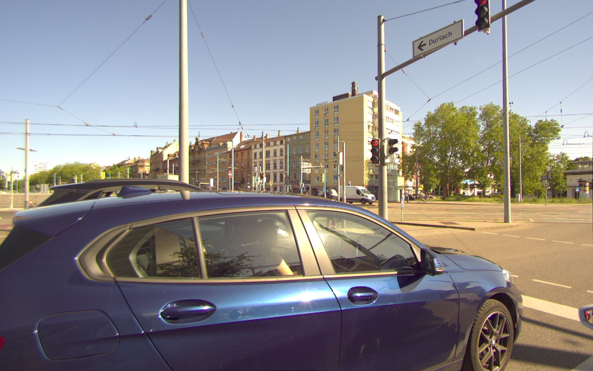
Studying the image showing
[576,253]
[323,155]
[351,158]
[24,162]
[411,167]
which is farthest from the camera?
[323,155]

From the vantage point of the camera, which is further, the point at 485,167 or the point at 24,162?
the point at 485,167

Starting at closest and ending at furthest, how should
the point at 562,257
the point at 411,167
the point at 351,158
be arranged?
the point at 562,257 < the point at 411,167 < the point at 351,158

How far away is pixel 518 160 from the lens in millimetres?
59125

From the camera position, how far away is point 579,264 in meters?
6.28

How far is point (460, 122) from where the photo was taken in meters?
56.7

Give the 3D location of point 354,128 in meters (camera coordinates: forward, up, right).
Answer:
(69.09, 12.98, 12.73)

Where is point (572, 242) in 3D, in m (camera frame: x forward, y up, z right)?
(8.92, -1.53, 8.04)

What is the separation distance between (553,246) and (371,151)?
5.58m

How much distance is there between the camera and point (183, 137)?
853 cm

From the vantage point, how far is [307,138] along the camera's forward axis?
3105 inches

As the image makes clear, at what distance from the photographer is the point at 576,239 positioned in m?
9.44

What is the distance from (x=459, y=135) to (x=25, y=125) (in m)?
62.5

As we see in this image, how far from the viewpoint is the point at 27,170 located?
82.4 ft

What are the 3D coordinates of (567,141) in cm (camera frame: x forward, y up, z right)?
(2479, 361, 2195)

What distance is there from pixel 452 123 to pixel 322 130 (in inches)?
1146

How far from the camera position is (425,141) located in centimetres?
6636

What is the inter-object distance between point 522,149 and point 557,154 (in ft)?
36.8

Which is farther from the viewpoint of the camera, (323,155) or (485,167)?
(323,155)

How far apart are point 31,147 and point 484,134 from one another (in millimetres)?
70580

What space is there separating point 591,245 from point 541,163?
6864 cm

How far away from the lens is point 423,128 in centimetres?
7023
